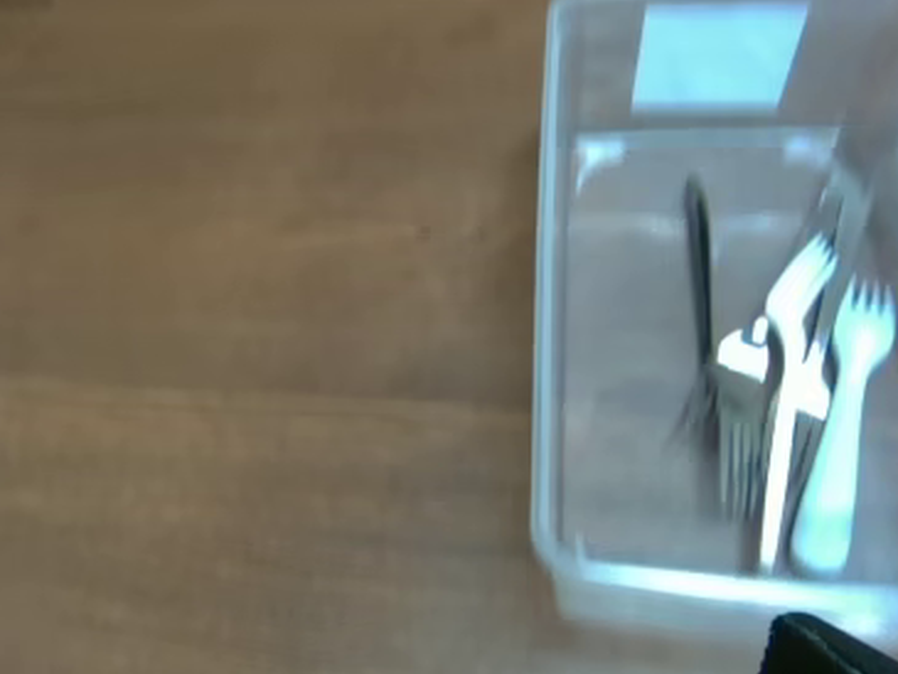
The remaining forward travel before the fingers are even with the pale plastic fork seen at <869, 316> is 0.284 metres.
The pale plastic fork seen at <869, 316> lies to the gripper's right.
